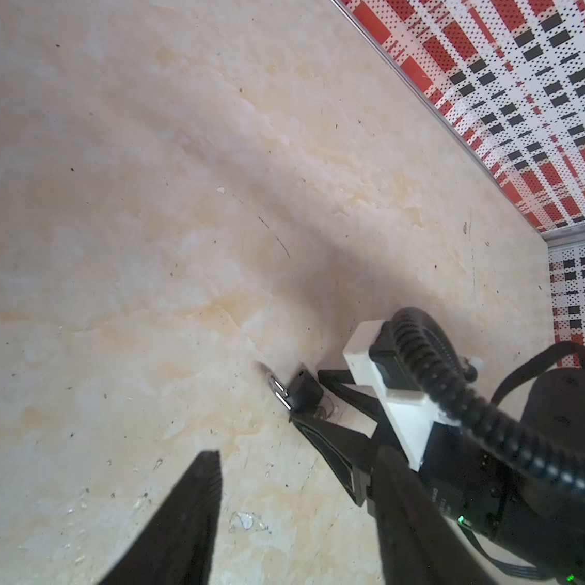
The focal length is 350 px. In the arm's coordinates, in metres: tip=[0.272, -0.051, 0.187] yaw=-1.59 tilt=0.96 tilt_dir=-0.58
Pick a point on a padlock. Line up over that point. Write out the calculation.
Padlock: pixel (303, 395)
Spot straight below the gripper: (129, 423)
Gap right in the picture ≈ 0.142 m
Gap up in the picture ≈ 0.014 m
Picture right, in the arm's axes = (cos(yaw), sin(yaw)) = (cos(-1.59), sin(-1.59)) = (-0.019, -1.000)
Picture up, in the arm's axes = (-sin(yaw), cos(yaw)) = (1.000, -0.019)
Move = gap right * picture right + gap up * picture up = 0.142 * (-0.019, -1.000) + 0.014 * (1.000, -0.019) = (0.011, -0.142) m
Goal = tip + move = (0.272, -0.051) + (0.011, -0.142) = (0.283, -0.193) m
Distance to move = sqrt(0.011^2 + (-0.142)^2) = 0.142 m
Lined up already (within 0.02 m)? 0.142 >= 0.02, so no
